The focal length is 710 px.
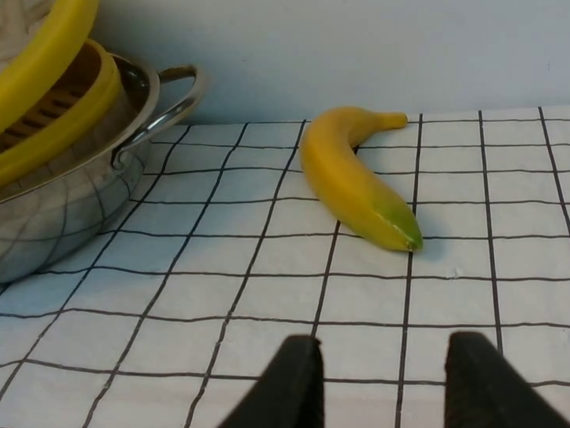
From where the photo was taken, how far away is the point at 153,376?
0.367m

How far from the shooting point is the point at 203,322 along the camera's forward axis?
1.305ft

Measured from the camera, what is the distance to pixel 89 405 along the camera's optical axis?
357mm

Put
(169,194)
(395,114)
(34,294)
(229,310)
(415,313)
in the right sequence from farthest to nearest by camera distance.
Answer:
(395,114) > (169,194) > (34,294) > (229,310) > (415,313)

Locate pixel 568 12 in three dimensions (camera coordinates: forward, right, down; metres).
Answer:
(0.519, 0.214, -0.152)

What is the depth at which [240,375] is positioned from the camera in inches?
14.10

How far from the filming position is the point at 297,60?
1.876 ft

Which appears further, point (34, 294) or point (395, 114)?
point (395, 114)

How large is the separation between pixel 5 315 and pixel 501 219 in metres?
0.300

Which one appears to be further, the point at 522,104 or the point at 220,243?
the point at 522,104

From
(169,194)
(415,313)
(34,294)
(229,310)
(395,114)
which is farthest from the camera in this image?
(395,114)

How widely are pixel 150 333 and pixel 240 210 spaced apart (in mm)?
124

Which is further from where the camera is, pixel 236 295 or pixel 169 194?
pixel 169 194

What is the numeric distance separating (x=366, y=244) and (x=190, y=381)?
0.455 ft

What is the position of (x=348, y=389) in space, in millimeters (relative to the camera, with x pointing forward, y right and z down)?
(337, 30, 84)

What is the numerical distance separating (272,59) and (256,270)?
0.700 ft

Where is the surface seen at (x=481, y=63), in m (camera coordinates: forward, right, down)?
(0.552, 0.156, -0.120)

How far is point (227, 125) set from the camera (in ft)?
2.017

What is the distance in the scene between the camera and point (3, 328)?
1.372ft

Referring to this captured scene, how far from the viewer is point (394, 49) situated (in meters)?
0.556

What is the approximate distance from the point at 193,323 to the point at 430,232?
154 millimetres

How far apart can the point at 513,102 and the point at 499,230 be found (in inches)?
7.23

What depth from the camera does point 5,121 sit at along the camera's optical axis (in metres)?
0.399
